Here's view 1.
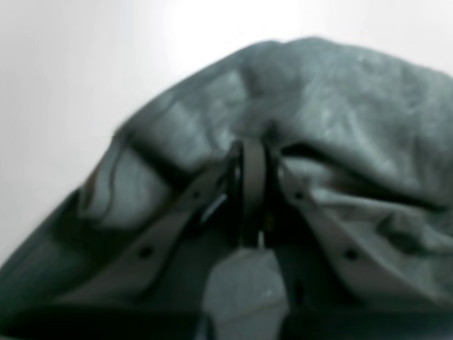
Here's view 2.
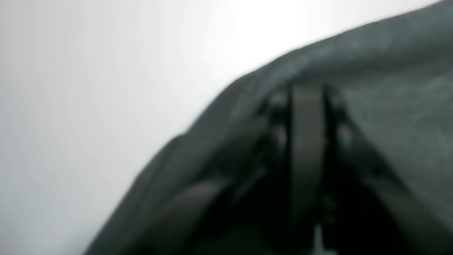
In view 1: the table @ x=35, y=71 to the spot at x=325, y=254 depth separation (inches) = 1.5
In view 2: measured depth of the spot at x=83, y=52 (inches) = 4.6
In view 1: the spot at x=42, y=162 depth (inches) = 4.0
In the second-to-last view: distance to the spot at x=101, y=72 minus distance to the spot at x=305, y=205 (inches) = 1.3
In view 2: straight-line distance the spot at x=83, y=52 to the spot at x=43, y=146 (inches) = 1.1
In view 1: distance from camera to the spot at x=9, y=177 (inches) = 3.9
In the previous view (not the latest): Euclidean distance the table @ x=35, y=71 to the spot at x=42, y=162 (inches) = 1.3
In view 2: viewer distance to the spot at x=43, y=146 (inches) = 4.5
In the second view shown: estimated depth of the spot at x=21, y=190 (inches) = 4.4
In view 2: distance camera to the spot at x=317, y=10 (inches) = 4.9
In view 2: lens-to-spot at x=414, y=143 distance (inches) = 5.0
